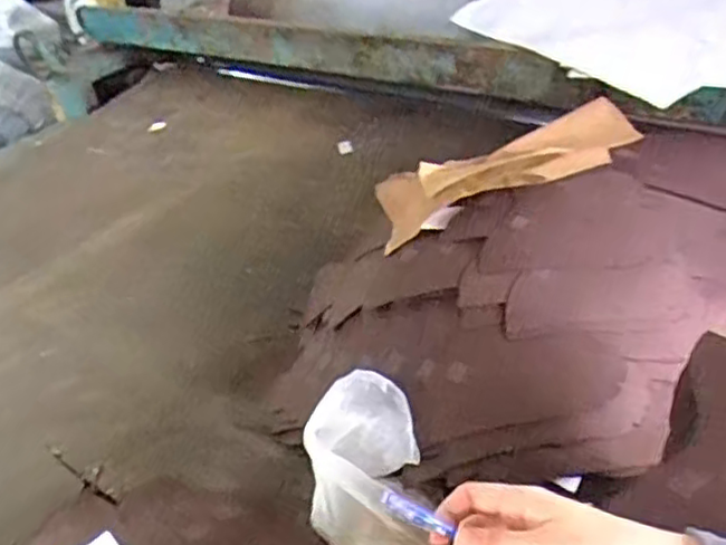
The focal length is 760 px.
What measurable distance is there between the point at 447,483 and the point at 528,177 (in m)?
0.409

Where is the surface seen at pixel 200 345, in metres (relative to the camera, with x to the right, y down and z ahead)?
(-0.240, 0.108, 1.127)

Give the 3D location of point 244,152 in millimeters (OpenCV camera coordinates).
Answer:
(-237, -239, 1518)

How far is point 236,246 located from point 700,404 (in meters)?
1.108

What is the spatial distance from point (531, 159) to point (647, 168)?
7.08 inches

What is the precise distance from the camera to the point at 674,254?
0.950 metres

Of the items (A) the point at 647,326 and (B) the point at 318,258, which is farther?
(B) the point at 318,258

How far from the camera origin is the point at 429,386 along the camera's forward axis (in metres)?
0.848

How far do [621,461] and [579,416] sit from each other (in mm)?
62

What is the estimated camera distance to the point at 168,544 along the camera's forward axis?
0.776 metres

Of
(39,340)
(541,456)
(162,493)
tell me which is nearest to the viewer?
(541,456)

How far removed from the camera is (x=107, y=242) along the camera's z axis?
1428 millimetres

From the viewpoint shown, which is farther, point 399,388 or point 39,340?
point 39,340

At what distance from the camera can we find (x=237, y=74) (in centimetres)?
187.1

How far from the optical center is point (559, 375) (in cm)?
83.4

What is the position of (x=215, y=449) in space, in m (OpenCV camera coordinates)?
(-0.190, 0.227, 0.979)

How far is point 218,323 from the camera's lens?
117.4 centimetres

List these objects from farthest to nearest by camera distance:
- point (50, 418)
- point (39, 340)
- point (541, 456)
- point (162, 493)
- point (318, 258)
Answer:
1. point (318, 258)
2. point (39, 340)
3. point (50, 418)
4. point (162, 493)
5. point (541, 456)

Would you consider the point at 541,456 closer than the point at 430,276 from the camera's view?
Yes

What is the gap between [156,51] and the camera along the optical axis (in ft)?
6.341

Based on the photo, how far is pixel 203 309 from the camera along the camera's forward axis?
3.819ft

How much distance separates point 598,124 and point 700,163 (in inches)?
8.40

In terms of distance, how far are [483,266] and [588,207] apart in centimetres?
16.3
